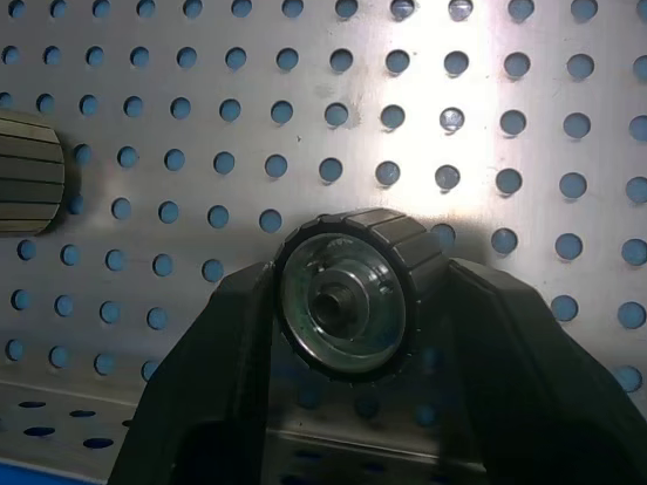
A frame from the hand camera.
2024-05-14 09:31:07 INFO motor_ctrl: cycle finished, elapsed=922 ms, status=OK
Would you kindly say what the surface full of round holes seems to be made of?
It seems to be made of metal.
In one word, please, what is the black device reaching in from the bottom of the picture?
Gripper
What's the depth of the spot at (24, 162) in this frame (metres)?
0.124
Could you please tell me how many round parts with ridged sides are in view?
Two ridged parts
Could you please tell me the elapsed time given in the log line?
922 ms
